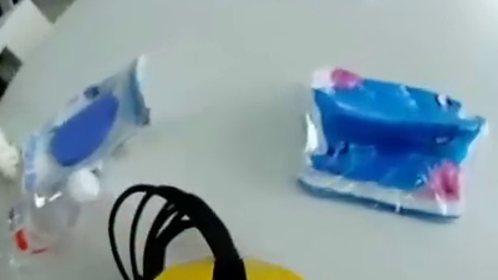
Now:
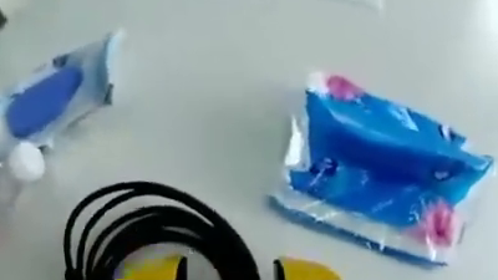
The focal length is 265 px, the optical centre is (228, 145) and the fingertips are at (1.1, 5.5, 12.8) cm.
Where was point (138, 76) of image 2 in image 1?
[168, 95]
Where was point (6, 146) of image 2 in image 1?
[57, 175]
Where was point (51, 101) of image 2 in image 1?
[93, 129]
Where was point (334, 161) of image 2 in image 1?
[346, 142]
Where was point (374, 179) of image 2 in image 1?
[381, 153]
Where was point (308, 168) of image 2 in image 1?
[325, 151]
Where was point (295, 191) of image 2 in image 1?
[317, 171]
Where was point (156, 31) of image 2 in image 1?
[174, 52]
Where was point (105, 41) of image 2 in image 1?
[132, 68]
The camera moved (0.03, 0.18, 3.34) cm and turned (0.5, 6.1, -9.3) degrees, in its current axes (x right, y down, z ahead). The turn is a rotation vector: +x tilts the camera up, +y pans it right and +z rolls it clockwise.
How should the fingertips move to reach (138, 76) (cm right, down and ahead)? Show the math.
Match in image 1: (168, 95)
Lens distortion: small
Corrected for the turn = (168, 95) rotated by (-0.5, -6.1, 9.3) degrees = (147, 84)
Parallax in x = 147 − 138 = 9 px, too small to triangulate
Depth ≈ 22.6 cm
Right of the camera ≈ -8.2 cm
Down from the camera ≈ -6.2 cm
From the fingertips = (right, down, depth) − fingertips = (-8.2, -6.2, 22.6) − (1.1, 5.5, 12.8) = (-9.3, -11.7, 9.8) cm
Would the fingertips close on that exact spot? no
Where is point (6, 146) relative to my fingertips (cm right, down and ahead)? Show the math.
Match in image 1: (57, 175)
Lens distortion: too large to triangulate
Depth ≈ 20.5 cm
Right of the camera ≈ -23.2 cm
Down from the camera ≈ 0.1 cm
From the fingertips = (right, down, depth) − fingertips = (-23.2, 0.1, 20.5) − (1.1, 5.5, 12.8) = (-24.3, -5.4, 7.7) cm
Would the fingertips close on that exact spot? no
